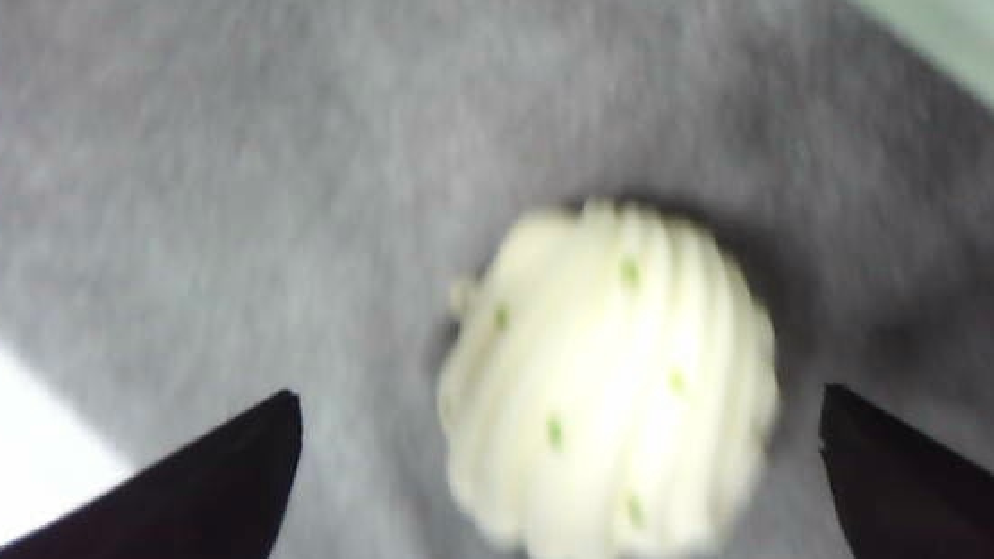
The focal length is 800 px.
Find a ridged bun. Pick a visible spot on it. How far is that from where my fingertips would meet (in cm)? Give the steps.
Where the fingertips would meet: pixel (567, 415), depth: about 12.3 cm
Ridged bun: pixel (609, 391), depth: about 11.3 cm
Ahead = object depth - fingertip depth = 11.3 - 12.3 = -1.0 cm
Right of the fingertips: about 0.6 cm
Down from the fingertips: about -0.6 cm
Straight-line distance = sqrt(ahead^2 + right^2 + down^2) = sqrt((-1.0)^2 + 0.6^2 + (-0.6)^2) = 1.3 cm
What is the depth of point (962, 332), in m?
0.13
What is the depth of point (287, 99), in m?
0.15
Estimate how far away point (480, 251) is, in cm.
14.5
